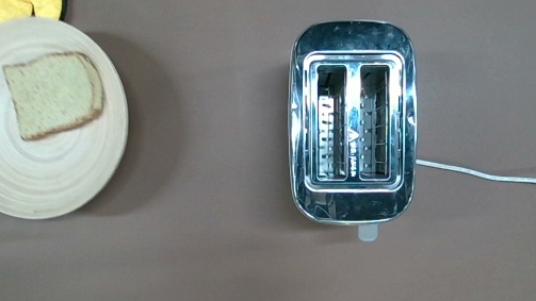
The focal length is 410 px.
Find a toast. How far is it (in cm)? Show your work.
Position in the image: (52, 96)
Edge pixels: (14, 104), (100, 81)
Size in the image = sqrt((100 - 14)^2 + (104 - 81)^2) = 89 px
Physical size ≈ 14.5 cm
Depth = focal length * physical size / size in the image = 410 * 14.5 / 89 = 66.8 cm
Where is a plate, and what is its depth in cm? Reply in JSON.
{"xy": [49, 180], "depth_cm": 66.9}
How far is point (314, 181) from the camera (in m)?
0.51
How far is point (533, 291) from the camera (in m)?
0.69
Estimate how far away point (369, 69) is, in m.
0.51
